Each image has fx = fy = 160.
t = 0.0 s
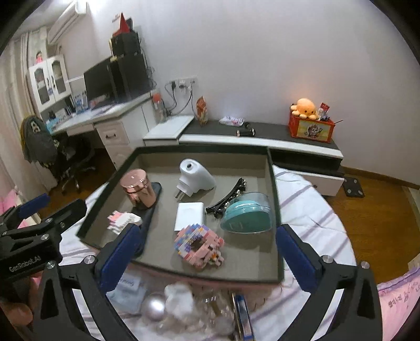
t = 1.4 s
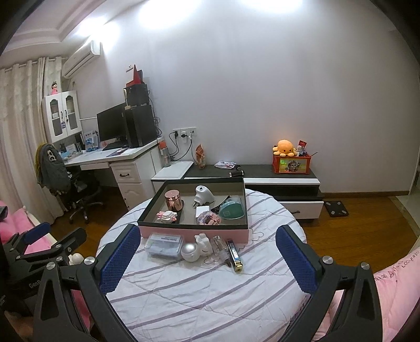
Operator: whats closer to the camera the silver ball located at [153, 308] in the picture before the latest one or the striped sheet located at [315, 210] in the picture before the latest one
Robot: The silver ball.
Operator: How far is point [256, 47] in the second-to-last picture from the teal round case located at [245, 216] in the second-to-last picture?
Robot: About 121.1 centimetres.
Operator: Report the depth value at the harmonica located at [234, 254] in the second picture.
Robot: About 32.0 centimetres.
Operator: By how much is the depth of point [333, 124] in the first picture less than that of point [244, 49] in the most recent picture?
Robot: 23.7 centimetres.
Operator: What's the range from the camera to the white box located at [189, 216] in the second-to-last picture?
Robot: About 22.8 centimetres.
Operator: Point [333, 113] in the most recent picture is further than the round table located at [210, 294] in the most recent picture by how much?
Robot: About 85.5 centimetres.
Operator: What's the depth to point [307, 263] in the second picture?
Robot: About 6.4 centimetres.
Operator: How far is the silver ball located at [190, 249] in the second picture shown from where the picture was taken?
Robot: About 32.5 centimetres.
